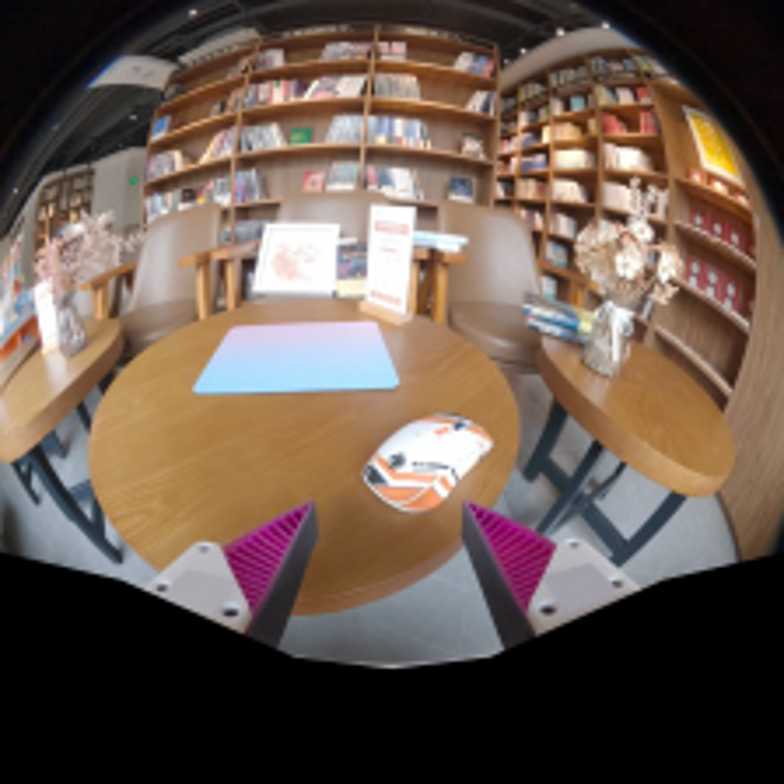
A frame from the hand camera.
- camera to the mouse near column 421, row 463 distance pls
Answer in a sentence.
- The camera sees the mouse near column 421, row 463 at a depth of 230 millimeters.
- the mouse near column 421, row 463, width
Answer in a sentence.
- To fit around the mouse near column 421, row 463, the fingers should spread 64 millimeters.
